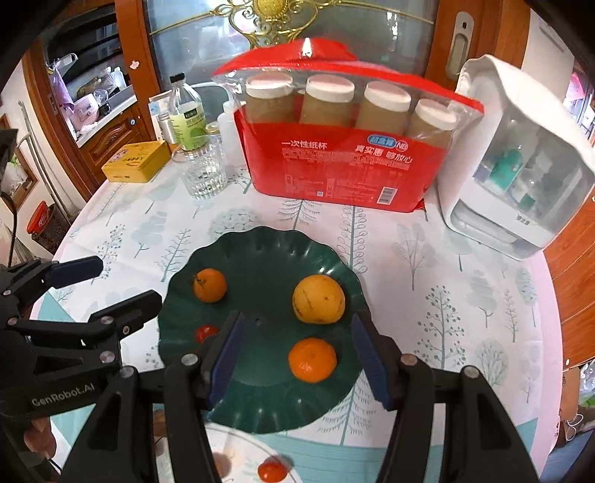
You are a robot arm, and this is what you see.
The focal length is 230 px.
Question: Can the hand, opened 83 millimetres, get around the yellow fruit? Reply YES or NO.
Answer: YES

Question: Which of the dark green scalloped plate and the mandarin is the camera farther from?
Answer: the dark green scalloped plate

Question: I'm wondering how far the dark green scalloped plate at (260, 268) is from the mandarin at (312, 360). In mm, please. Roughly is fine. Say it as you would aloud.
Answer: one hundred thirty-three millimetres

